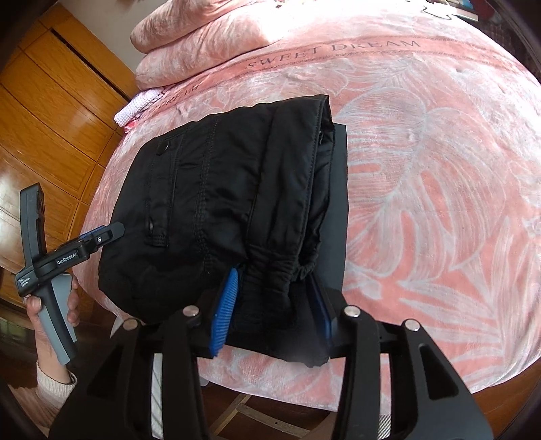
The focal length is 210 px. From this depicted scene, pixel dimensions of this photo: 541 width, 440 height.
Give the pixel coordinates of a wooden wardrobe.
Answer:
[51, 112]

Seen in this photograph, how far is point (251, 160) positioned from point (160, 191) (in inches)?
3.76

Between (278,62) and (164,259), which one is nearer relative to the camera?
(164,259)

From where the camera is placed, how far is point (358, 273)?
15.8cm

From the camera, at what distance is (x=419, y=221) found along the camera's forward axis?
15.0 centimetres

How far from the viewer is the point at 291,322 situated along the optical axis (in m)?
0.119

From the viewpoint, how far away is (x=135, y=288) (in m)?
0.160

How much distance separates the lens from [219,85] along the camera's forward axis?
0.420 metres

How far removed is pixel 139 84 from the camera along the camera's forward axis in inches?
23.97

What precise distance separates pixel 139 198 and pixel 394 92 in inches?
13.74

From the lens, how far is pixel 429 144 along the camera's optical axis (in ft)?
0.546

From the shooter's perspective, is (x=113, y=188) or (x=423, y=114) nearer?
(x=423, y=114)

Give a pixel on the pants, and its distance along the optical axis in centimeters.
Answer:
[220,203], 14.0 centimeters

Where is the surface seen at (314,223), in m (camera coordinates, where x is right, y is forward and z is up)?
(0.026, 0.122, -0.001)

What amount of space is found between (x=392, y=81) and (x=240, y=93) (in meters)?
0.283

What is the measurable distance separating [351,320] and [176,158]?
0.615 ft

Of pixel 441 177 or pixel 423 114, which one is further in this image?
pixel 423 114

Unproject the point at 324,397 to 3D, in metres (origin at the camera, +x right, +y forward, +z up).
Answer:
(0.043, 0.120, -0.142)

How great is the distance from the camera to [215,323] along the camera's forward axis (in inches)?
2.83
